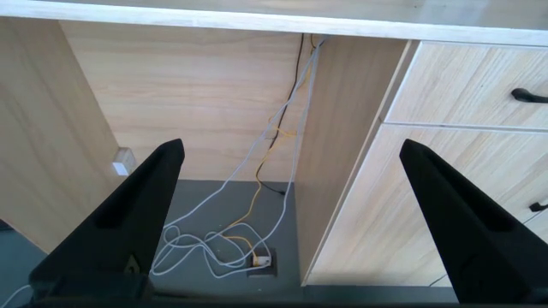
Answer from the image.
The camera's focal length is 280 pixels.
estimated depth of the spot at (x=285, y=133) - 1093mm
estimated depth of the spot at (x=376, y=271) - 872mm
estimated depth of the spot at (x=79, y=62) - 887mm
